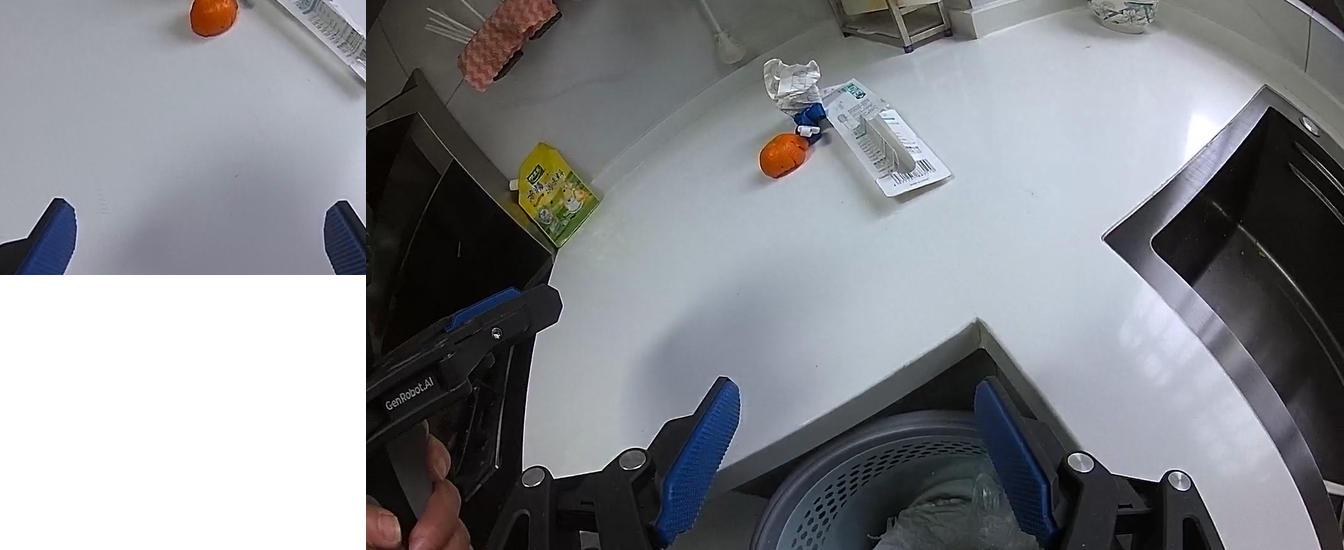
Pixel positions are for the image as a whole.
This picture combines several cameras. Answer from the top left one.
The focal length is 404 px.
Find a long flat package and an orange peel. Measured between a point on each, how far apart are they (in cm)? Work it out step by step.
Long flat package: at (323, 17), depth ≈ 33.9 cm
Orange peel: at (212, 12), depth ≈ 33.1 cm
Offset across the image ≈ 9.8 cm
Depth offset = 33.9 - 33.1 = 0.8 cm
Straight-line distance = √(offset across the image² + depth offset²) = √(9.8² + 0.8²) = 9.8 cm
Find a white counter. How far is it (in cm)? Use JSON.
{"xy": [68, 119], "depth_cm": 28.9}
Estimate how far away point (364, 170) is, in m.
0.27
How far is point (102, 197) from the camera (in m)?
0.25
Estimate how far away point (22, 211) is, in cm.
24.2
